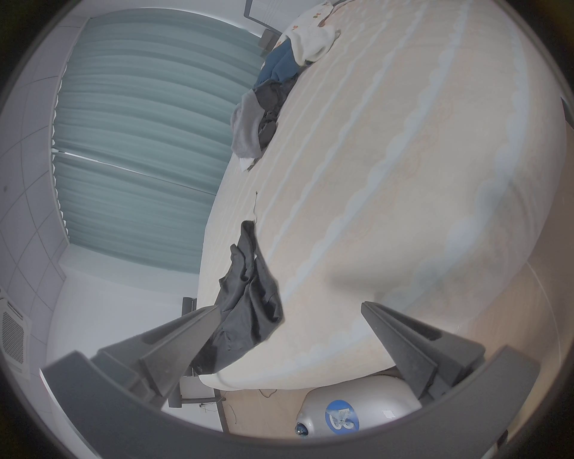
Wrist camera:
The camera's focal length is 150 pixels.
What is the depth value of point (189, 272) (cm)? 240.8
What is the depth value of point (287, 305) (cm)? 17.0
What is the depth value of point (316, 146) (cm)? 19.3
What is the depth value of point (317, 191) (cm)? 17.3
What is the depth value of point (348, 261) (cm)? 11.9
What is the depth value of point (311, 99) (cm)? 23.9
